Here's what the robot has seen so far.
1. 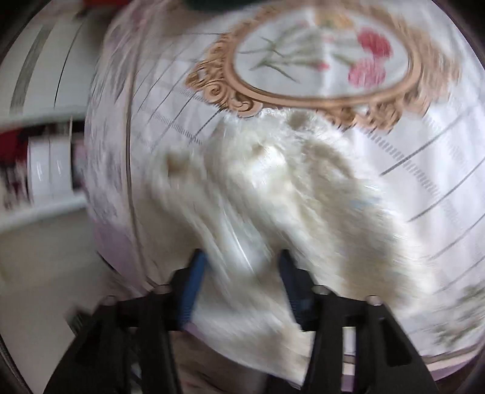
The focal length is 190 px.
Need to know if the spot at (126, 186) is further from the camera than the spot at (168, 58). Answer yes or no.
yes
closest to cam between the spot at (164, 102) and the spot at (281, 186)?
the spot at (281, 186)
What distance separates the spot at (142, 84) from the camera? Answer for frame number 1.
19.3 centimeters
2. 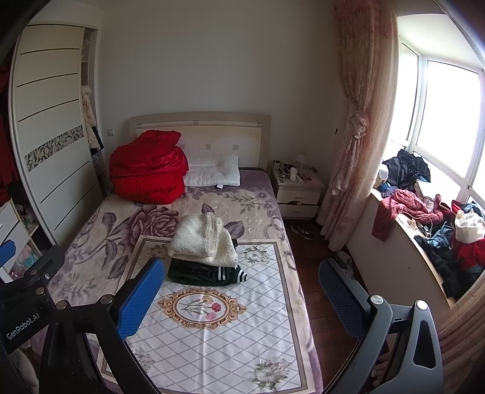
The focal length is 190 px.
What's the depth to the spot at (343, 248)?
216.3 centimeters
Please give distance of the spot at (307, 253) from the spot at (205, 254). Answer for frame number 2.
157.0 centimeters
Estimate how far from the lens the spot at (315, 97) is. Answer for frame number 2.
175.8 centimeters
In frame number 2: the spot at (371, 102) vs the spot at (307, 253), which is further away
the spot at (307, 253)
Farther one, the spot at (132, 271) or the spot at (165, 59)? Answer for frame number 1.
the spot at (132, 271)
